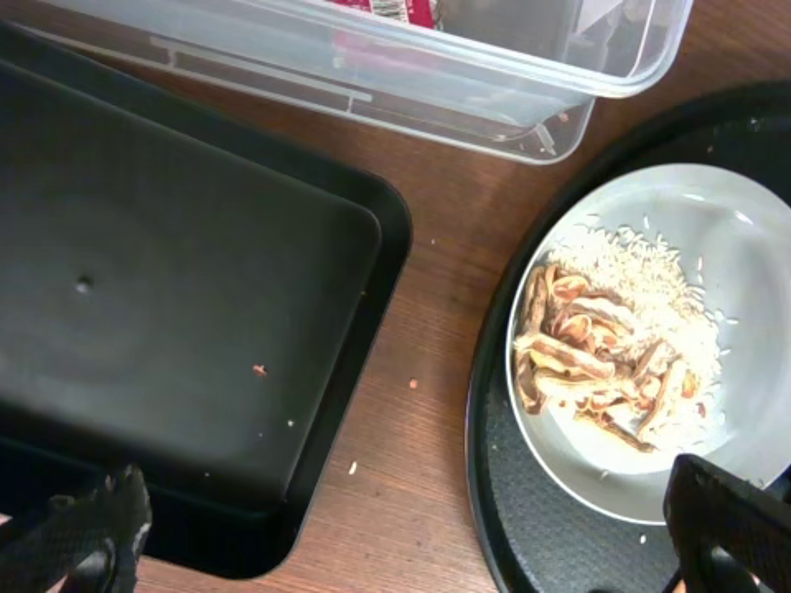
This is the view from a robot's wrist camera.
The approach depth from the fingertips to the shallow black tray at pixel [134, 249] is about 0.17 m.
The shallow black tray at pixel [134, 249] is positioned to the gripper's left.
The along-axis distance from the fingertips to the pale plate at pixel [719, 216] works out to 0.21 m.
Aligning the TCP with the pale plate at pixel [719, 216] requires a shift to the right.
